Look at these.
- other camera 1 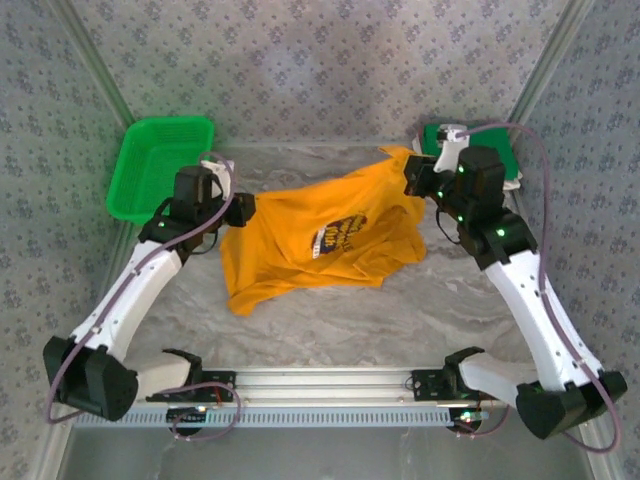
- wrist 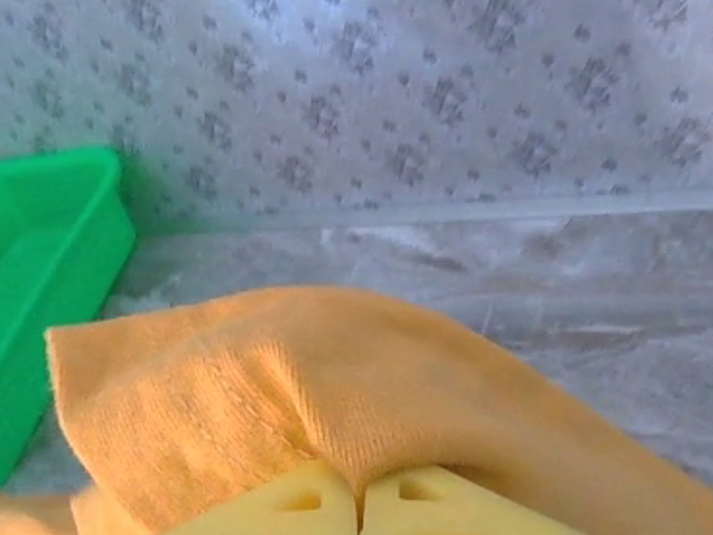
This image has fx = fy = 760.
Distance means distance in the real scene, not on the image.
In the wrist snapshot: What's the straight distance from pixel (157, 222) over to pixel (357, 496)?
78cm.
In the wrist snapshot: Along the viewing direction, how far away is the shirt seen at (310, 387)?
9cm.
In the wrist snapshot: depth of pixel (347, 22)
57cm.
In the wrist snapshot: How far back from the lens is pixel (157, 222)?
83cm.
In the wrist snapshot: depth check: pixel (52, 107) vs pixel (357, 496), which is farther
Pixel (52, 107).
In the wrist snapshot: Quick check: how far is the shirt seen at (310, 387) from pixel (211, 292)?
64cm.
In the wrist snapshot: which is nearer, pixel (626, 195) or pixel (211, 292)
Pixel (626, 195).
